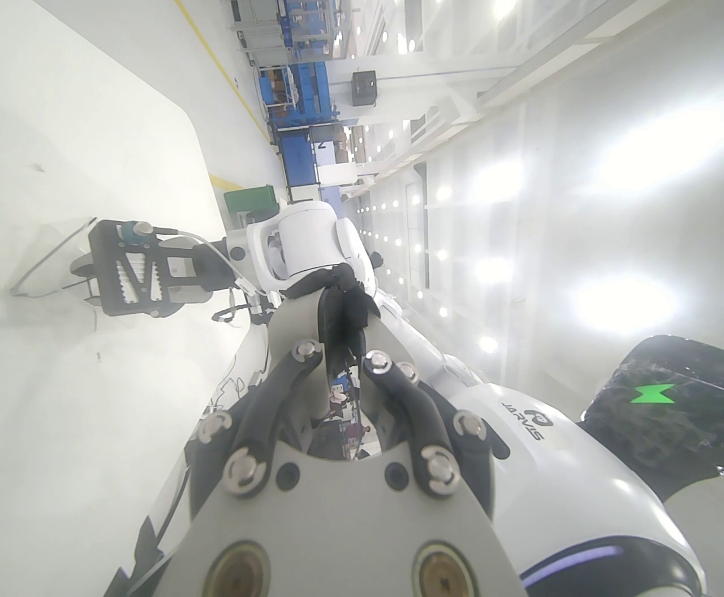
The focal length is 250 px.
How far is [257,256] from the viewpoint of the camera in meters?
0.27

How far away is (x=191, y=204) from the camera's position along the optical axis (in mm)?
562

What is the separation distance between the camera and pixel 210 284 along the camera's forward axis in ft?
0.89

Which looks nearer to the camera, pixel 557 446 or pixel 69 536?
pixel 69 536

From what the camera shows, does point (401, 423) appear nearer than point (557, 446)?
Yes

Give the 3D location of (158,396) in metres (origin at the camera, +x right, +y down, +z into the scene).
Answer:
(-0.282, 0.148, 0.375)

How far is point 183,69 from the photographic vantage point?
80.73 inches

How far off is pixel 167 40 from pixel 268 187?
1161 mm

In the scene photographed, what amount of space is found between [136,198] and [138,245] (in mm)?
290

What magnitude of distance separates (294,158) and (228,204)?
3.77m

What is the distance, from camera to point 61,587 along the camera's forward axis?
22.2 cm

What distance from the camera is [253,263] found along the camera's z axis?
0.909 ft

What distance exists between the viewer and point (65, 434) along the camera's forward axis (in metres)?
0.25

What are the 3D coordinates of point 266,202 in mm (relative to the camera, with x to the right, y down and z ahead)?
(-776, -899, 2399)

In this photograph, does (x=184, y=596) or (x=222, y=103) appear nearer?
(x=184, y=596)

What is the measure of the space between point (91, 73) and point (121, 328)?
0.35 metres

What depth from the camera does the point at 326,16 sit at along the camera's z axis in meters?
3.90
